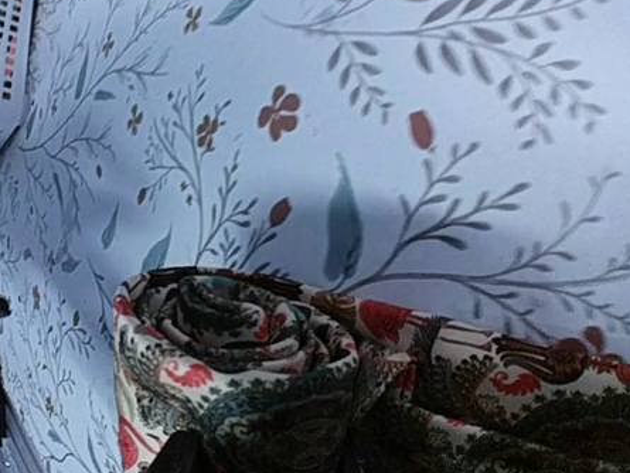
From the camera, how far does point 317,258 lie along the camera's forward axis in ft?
0.423

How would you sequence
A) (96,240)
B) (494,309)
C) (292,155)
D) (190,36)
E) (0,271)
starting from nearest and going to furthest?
(494,309), (292,155), (190,36), (96,240), (0,271)

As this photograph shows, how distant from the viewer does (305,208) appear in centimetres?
13.2

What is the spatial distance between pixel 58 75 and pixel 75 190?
97mm

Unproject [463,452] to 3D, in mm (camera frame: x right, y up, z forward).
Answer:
(30, -43, 88)

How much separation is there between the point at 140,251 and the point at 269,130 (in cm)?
8.7

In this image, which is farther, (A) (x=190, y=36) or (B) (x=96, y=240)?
(B) (x=96, y=240)

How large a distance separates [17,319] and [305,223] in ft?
1.051

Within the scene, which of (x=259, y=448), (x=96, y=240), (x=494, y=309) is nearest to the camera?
(x=259, y=448)

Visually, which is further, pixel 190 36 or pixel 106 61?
pixel 106 61

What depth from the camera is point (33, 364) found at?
1.010 feet

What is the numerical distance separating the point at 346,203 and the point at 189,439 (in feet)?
0.224

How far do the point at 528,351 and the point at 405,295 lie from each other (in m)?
0.034

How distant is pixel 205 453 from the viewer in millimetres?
82

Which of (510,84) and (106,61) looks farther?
(106,61)

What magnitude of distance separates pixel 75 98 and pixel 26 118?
119mm

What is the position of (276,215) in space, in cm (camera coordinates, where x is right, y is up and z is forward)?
(-1.1, 0.6, 13.9)

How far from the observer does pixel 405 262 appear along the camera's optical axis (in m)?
0.111

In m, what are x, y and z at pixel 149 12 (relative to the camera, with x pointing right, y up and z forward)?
(-0.075, 0.103, 0.195)

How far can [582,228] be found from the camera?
0.084 metres

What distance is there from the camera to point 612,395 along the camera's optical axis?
0.073 metres

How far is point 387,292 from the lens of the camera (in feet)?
0.375

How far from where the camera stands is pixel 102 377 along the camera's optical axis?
22.1 centimetres
